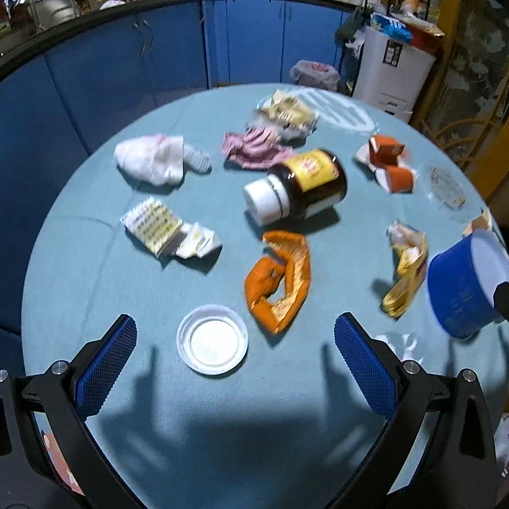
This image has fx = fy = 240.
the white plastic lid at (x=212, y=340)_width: 4.3 centimeters.
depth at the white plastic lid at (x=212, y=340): 13.7 centimeters.
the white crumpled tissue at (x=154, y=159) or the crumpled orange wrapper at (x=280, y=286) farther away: The white crumpled tissue.
